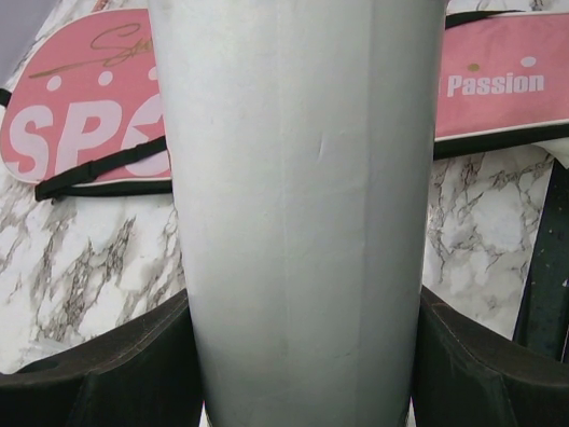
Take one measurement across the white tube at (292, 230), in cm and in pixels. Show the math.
Real size: about 5.4 cm
Endpoints: (179, 230), (425, 230)
Apparent size = 425 - 179 = 246 px
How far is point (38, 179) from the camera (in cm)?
47.5
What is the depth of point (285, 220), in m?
0.079
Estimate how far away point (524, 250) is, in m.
0.327
